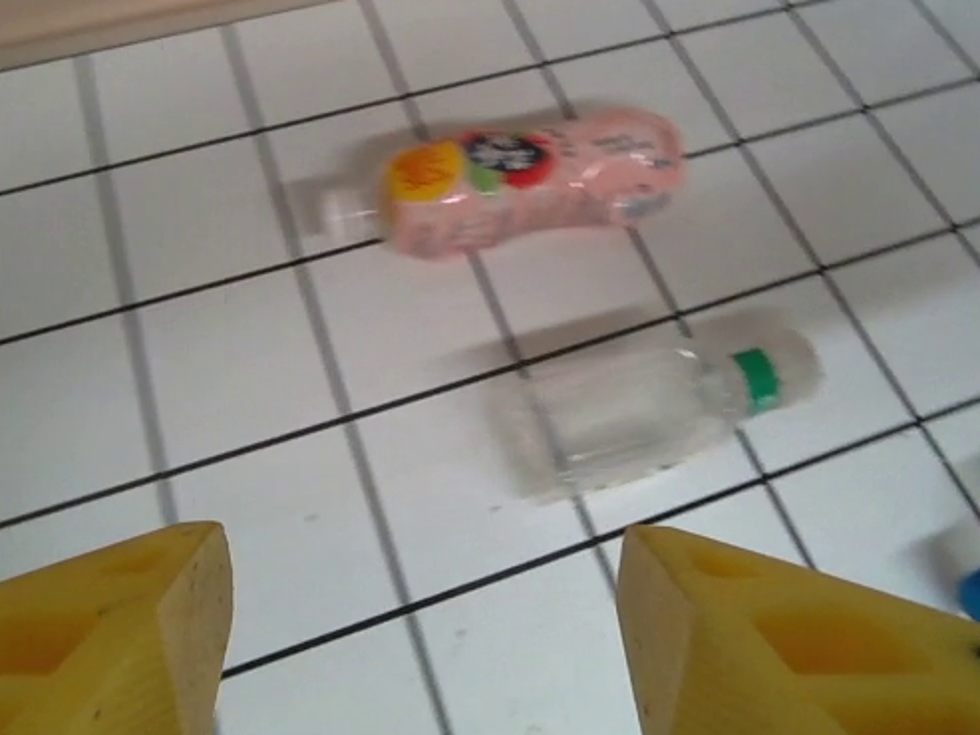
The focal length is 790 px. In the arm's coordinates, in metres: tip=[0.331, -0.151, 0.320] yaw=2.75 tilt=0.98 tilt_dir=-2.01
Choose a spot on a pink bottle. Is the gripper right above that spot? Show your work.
Pink bottle: at (515, 175)
Going straight down, the gripper lands at: (373, 681)
Gap right in the image ≈ 0.069 m
Gap up in the image ≈ 0.241 m
Image right, in the arm's axes = (cos(yaw), sin(yaw)) = (cos(2.75), sin(2.75)) = (-0.924, 0.382)
Image up, in the arm's axes = (-sin(yaw), cos(yaw)) = (-0.382, -0.924)
Move = gap right × image right + gap up × image up = 0.069 × (-0.924, 0.382) + 0.241 × (-0.382, -0.924) = (-0.156, -0.196) m
Target = tip + move = (0.331, -0.151) + (-0.156, -0.196) = (0.175, -0.347) m
Distance to move = √((-0.156)² + (-0.196)²) = 0.251 m
Lined up (within 0.02 m)? 0.251 ≥ 0.02, so no
